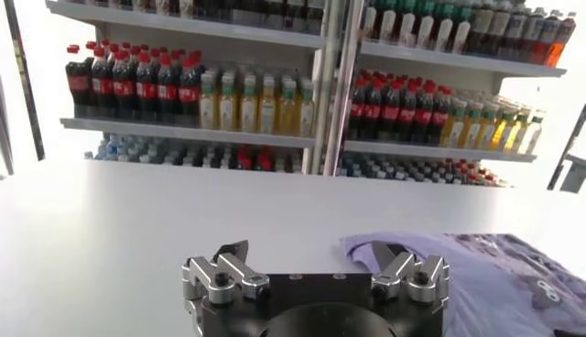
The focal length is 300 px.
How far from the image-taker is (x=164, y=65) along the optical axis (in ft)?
3.360

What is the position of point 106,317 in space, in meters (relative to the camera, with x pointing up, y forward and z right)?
(-0.134, 0.279, -0.173)

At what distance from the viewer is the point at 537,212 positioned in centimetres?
60.3

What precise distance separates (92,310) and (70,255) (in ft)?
0.317

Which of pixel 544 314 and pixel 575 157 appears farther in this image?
pixel 575 157

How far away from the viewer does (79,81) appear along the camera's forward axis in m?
0.999

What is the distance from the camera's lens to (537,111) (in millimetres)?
1260

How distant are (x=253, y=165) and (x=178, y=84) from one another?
16.00 inches

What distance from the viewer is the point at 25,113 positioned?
63.88 inches

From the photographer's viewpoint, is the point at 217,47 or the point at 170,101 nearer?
the point at 170,101

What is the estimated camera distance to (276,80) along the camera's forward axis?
1.146 m

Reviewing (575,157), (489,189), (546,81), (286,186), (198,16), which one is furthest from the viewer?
(546,81)

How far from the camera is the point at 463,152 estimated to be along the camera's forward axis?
4.018 feet

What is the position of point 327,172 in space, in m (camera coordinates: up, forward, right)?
(0.003, 1.095, 0.124)

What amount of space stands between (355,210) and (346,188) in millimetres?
85

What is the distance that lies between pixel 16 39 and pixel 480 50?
154.0cm

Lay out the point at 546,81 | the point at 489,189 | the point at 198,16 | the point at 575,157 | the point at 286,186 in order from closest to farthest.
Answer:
the point at 286,186, the point at 489,189, the point at 198,16, the point at 575,157, the point at 546,81

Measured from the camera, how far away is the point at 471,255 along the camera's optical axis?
14.96 inches

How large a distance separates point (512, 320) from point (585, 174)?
1.151 metres

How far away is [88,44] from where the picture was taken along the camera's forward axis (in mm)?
1067

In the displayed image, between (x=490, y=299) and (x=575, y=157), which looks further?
(x=575, y=157)

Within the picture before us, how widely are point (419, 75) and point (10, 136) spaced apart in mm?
2223

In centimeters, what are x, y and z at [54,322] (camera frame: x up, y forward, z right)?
(-13.3, 26.8, -21.3)
